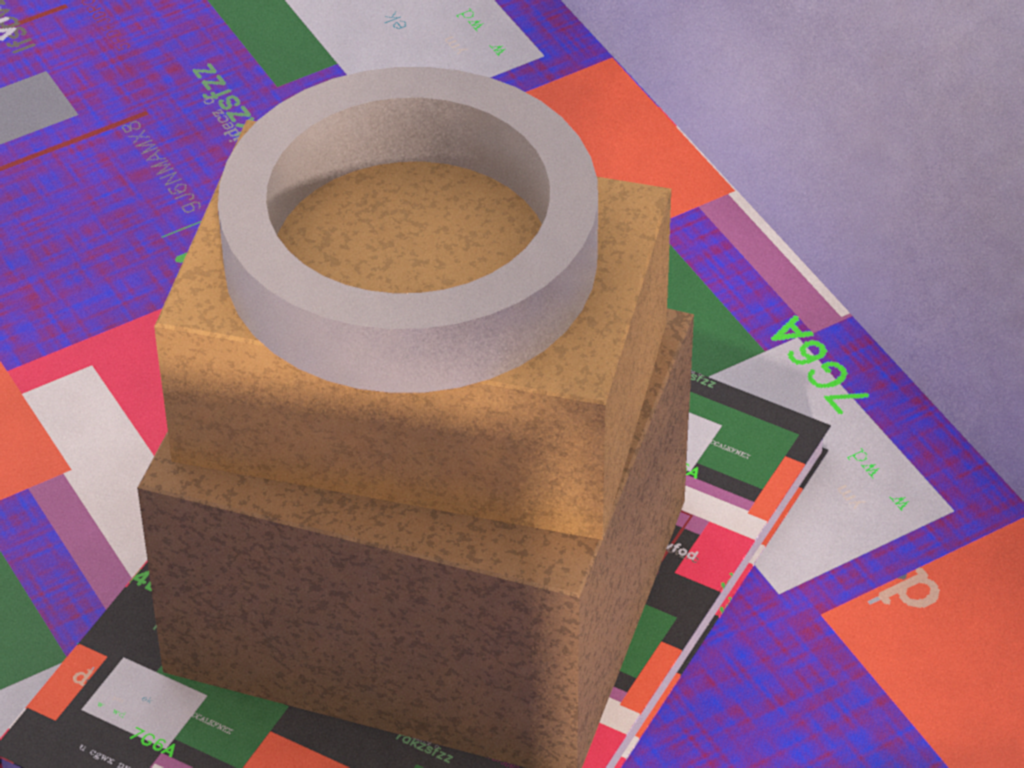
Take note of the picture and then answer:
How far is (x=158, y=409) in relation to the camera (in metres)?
1.05

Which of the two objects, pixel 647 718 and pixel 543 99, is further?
pixel 543 99

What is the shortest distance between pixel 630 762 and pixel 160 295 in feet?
0.81

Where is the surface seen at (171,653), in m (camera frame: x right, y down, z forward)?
(-0.100, 0.080, 0.946)

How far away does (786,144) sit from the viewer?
106.7cm

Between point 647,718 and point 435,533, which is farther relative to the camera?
point 647,718

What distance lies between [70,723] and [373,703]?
91 mm

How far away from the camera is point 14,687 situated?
38.11 inches

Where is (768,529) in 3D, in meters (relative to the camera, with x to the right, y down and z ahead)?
(0.080, 0.046, 1.005)

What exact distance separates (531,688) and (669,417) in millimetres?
93

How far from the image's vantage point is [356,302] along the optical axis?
2.719 feet

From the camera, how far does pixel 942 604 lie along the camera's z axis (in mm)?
987

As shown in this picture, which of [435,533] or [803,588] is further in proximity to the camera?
[803,588]

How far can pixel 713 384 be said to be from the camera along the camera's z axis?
1034 millimetres

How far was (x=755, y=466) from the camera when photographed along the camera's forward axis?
1.01 m

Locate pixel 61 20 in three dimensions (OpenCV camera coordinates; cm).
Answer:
(-16.6, -13.4, 117.9)

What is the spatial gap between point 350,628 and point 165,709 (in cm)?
7.3

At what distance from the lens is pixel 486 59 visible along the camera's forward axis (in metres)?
1.16

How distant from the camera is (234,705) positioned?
3.106 ft

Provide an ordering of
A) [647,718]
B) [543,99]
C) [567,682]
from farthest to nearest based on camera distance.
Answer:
1. [543,99]
2. [647,718]
3. [567,682]

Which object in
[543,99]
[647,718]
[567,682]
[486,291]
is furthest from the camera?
[543,99]

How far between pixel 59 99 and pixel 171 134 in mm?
46

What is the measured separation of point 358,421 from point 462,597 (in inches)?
2.29
